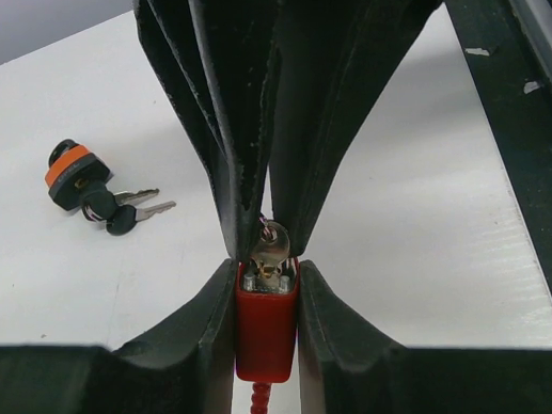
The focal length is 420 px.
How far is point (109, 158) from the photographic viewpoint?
34.4 centimetres

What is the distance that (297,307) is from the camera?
119 mm

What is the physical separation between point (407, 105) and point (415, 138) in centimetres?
2.8

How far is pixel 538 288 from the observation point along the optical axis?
181 mm

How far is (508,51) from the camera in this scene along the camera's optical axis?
0.272 metres

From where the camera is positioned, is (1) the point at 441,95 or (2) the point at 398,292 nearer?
(2) the point at 398,292

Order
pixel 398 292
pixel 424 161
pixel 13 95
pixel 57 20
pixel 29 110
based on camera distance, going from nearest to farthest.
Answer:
pixel 398 292
pixel 424 161
pixel 29 110
pixel 13 95
pixel 57 20

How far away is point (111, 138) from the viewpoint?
0.358m

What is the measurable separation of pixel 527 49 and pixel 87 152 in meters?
0.323

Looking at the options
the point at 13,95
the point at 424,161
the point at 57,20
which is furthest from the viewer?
the point at 57,20

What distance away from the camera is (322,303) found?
0.101m

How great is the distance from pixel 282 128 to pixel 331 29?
3.2 cm

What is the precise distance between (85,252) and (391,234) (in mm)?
214

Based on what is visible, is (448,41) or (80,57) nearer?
(448,41)

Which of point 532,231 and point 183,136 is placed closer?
point 532,231

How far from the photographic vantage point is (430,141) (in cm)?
24.0

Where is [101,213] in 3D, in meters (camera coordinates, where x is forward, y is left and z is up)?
(0.290, 0.122, -0.005)

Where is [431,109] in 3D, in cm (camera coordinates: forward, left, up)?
(25.1, -9.4, 5.9)

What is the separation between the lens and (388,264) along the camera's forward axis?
8.34 inches

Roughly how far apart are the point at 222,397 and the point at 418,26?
0.309 feet

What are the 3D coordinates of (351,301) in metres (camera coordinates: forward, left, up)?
(0.209, -0.038, -0.048)

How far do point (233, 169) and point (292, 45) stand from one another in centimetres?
3.4

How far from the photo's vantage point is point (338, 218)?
0.236 m
